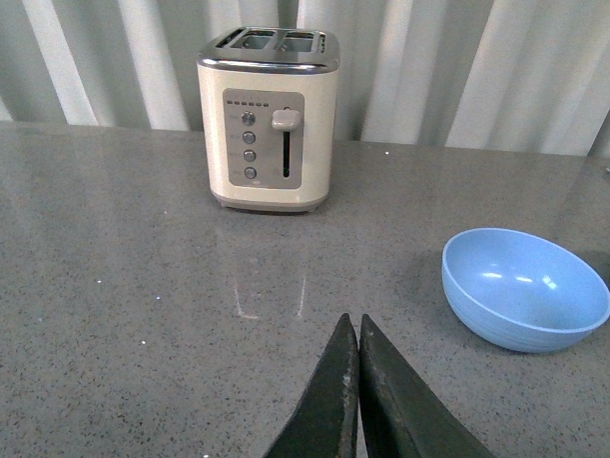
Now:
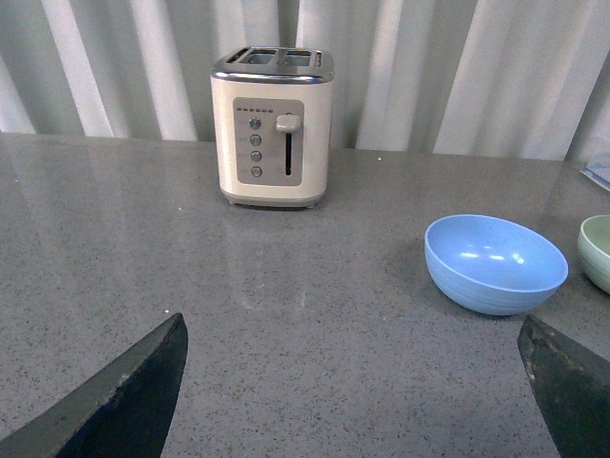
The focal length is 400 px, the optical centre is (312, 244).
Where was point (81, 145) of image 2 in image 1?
[61, 135]
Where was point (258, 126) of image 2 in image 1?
[251, 122]
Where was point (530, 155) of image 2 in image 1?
[551, 150]
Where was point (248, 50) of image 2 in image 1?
[242, 31]
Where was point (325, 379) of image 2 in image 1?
hidden
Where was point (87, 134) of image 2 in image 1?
[68, 122]
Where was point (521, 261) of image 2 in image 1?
[553, 286]
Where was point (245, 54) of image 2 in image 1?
[238, 36]
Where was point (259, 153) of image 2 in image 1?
[252, 152]
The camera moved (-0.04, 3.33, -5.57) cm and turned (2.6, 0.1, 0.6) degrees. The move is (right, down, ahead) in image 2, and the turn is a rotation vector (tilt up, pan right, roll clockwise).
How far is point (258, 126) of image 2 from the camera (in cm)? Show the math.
In image 1: (251, 122)
Lens distortion: small
Without the rotation = (251, 122) rotated by (-2.6, -0.1, -0.6) degrees = (250, 142)
Disparity in y = 142 - 126 = 16 px
Pixels from centre = 142 - 244 = -102 px
Depth = (focal length · move down - pixels from centre · move ahead) / disparity = (400 · 3.33 - (-102) · (-5.57)) / 16 = (1332 - 568.14) / 16 = 763.86 / 16 = 47.7 cm
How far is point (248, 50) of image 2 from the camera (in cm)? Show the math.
In image 1: (242, 31)
Lens distortion: small
Without the rotation = (242, 31) rotated by (-2.6, -0.1, -0.6) degrees = (241, 54)
Disparity in x = 241 - 248 = -7 px, too small to triangulate
Depth by eye ≈ 59.9 cm
